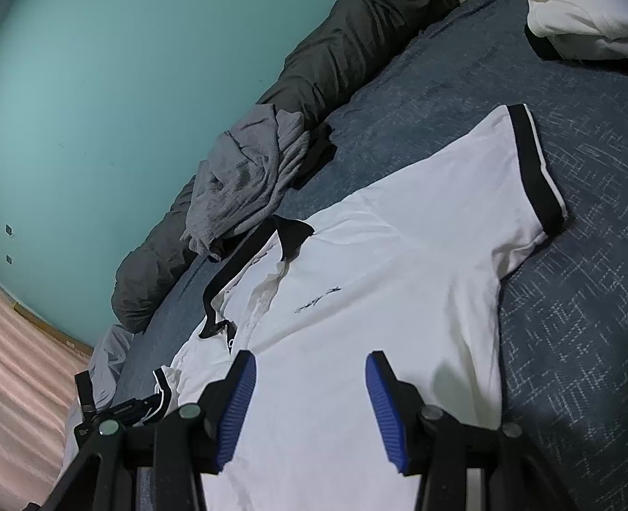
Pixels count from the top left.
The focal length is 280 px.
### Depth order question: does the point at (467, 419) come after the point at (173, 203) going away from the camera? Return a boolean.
False

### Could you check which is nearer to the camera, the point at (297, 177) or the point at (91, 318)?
The point at (297, 177).

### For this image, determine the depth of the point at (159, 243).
Around 92.4 cm.

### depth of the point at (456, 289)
Around 14.7 cm.

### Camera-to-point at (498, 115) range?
Around 17.9 cm.

